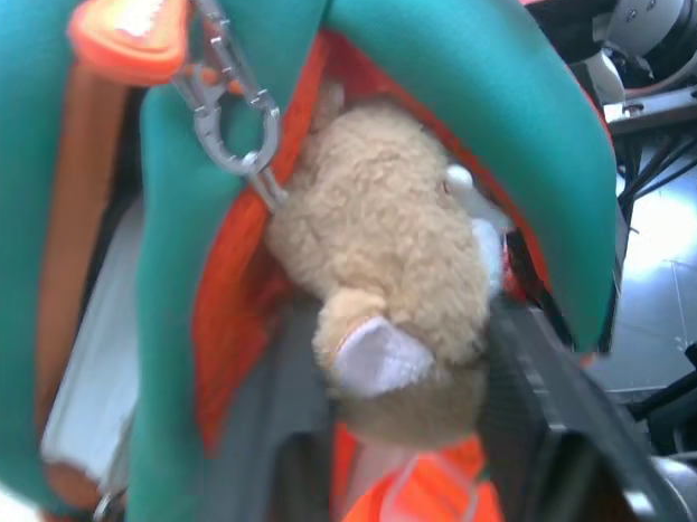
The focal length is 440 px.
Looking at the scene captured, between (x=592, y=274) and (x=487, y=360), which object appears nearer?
(x=487, y=360)

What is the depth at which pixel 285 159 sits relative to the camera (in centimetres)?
7.8

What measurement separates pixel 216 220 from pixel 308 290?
0.064ft

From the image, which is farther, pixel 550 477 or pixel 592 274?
pixel 592 274

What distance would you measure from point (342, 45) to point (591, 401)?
0.235 ft

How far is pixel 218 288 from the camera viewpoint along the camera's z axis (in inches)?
3.00

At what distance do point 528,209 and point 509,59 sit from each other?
30 mm

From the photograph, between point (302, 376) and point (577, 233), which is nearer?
point (302, 376)

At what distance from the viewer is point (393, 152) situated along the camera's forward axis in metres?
0.077

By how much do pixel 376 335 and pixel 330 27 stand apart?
5.4cm

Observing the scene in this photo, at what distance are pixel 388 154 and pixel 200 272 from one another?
0.038 meters

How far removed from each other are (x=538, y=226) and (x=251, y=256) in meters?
0.060

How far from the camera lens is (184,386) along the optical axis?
0.253ft

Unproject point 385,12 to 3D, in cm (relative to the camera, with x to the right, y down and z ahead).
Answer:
(0.6, -4.3, 7.6)

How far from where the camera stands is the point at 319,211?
3.06 inches

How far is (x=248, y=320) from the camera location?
82 mm

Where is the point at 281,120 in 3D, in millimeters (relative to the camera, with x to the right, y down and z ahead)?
(-11, -23, 73)

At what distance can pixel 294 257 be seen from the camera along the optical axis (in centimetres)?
7.9

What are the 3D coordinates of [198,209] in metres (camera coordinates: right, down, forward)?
(-0.024, -0.008, 0.071)

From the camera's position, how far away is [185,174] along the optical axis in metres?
0.068

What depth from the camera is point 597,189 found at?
0.309 ft
